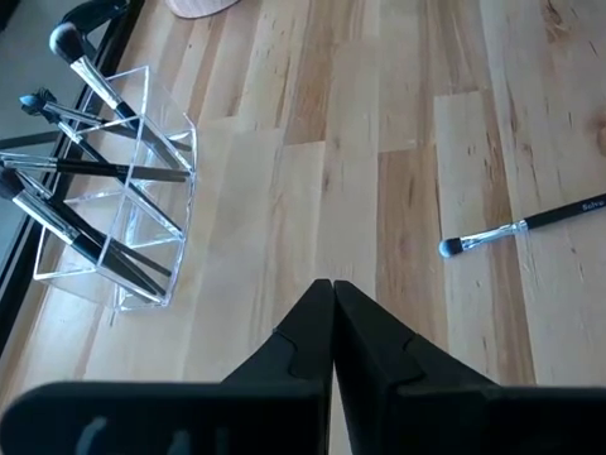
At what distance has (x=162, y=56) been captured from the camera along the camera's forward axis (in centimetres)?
48.1

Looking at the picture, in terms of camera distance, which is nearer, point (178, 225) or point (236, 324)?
point (236, 324)

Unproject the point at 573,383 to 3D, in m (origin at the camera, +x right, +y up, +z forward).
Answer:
(0.142, -0.082, 0.213)

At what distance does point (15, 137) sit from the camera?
213.8cm

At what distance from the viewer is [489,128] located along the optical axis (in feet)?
0.983

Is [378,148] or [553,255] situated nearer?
[553,255]

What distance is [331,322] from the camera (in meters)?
0.079

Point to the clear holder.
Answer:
(120,210)

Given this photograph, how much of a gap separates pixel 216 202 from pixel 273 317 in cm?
11.8

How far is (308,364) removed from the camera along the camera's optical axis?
62 millimetres

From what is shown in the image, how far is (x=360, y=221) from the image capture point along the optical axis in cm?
29.7

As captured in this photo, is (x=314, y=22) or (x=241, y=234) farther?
(x=314, y=22)

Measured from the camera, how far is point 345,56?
15.06 inches

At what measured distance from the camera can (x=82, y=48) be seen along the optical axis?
33.0 centimetres

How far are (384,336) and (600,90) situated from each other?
31.0 cm

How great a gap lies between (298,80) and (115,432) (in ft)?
1.267

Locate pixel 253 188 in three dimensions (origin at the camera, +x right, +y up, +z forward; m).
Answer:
(-0.042, 0.032, 0.343)

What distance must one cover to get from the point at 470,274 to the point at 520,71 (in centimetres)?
17.3
